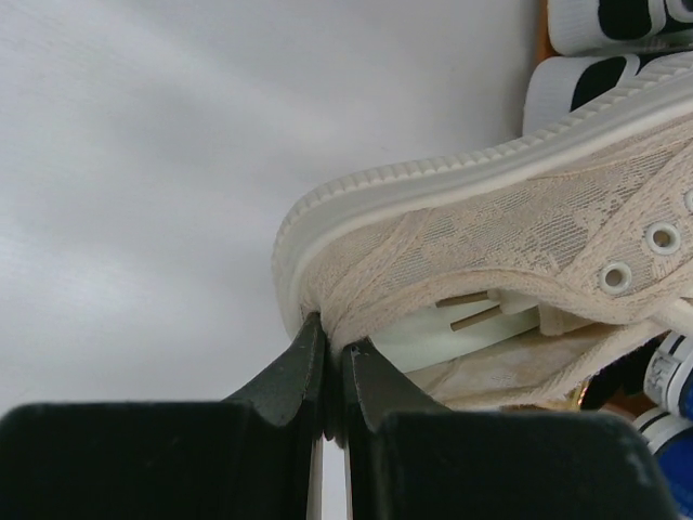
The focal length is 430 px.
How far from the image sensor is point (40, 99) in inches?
9.50

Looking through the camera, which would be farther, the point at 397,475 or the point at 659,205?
the point at 659,205

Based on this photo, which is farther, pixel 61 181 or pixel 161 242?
pixel 161 242

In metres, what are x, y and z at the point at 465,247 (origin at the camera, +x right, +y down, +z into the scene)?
(0.033, -0.005, 0.120)

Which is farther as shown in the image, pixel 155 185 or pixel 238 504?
pixel 155 185

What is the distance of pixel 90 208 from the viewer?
0.268m

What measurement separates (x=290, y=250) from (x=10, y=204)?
0.209m

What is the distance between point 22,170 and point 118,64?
8.5 cm

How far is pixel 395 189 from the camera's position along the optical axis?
0.148 metres

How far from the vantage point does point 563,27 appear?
1.032 feet

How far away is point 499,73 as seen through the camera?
35.8cm

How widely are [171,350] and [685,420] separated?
0.370 metres

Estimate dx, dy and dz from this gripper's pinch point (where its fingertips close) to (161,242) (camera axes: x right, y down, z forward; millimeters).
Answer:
(-124, -35, 143)

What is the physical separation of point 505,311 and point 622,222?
3.9cm

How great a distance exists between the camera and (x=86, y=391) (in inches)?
11.90

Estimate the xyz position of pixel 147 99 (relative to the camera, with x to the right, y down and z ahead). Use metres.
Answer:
(-0.124, -0.103, 0.262)

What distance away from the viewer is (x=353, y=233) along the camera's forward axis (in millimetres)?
137

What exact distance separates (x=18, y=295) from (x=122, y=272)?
0.202 ft

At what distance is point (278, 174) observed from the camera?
0.310 meters

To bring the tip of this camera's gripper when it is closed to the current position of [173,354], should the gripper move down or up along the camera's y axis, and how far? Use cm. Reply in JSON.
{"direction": "down", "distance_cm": 4.9}

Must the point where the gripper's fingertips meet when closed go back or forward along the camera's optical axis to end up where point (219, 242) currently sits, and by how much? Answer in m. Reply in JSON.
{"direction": "forward", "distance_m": 0.159}

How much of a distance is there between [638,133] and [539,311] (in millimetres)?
62

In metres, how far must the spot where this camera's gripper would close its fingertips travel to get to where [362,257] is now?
0.033

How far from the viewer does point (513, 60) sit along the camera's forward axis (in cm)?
36.0

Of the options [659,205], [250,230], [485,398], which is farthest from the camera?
[250,230]

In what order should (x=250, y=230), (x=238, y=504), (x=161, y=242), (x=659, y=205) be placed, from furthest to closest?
(x=250, y=230) → (x=161, y=242) → (x=659, y=205) → (x=238, y=504)

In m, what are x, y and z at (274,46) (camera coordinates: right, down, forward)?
(-0.048, -0.146, 0.282)
